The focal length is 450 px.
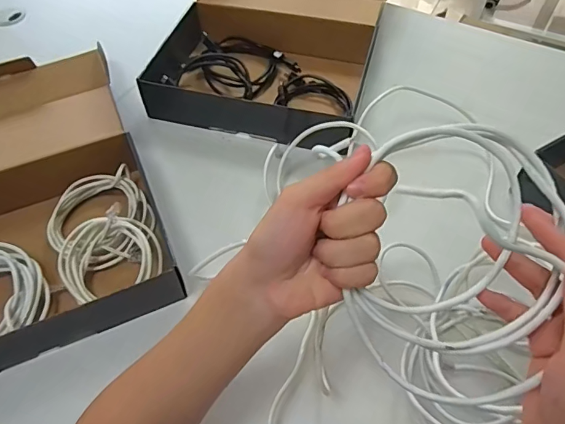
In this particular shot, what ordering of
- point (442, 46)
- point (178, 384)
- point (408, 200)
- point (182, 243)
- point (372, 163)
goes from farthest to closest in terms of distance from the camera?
point (442, 46) > point (182, 243) > point (408, 200) > point (178, 384) > point (372, 163)

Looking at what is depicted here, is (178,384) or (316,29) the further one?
(316,29)

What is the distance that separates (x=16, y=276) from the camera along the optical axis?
51.8 cm

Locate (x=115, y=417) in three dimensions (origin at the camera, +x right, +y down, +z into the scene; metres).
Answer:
(-0.134, 0.164, 0.359)

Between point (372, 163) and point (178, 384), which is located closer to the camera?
point (372, 163)

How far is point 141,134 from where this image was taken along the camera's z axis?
717 millimetres

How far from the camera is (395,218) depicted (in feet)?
2.079

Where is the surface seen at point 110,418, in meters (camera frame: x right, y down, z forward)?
(-0.139, 0.165, 0.360)

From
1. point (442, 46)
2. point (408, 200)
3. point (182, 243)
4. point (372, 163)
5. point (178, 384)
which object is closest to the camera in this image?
point (372, 163)

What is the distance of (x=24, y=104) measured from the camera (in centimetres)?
77.1

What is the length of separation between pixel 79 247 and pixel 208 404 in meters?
0.293

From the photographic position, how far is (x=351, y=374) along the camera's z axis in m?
0.508

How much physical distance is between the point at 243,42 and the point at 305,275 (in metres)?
0.640

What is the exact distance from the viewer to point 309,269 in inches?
11.92

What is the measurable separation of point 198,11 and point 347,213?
0.665 metres

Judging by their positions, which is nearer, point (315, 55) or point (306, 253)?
point (306, 253)

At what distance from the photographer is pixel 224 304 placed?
316 mm

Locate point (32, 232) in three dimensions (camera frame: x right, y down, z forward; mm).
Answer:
(-344, 29, 605)

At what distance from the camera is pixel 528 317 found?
0.970 ft

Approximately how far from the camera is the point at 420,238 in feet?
2.058

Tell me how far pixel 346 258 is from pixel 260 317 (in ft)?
0.253

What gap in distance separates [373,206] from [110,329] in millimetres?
392

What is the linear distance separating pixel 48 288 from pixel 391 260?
432 millimetres
